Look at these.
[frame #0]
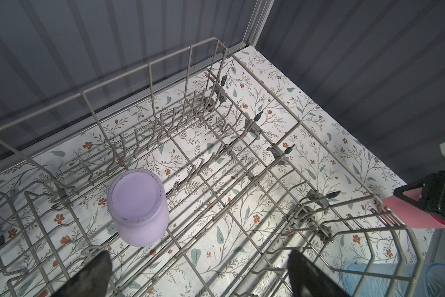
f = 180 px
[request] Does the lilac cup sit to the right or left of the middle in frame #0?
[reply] left
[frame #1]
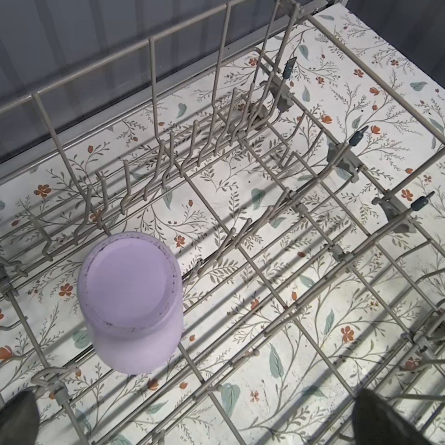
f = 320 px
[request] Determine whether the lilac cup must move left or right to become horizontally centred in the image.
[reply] right
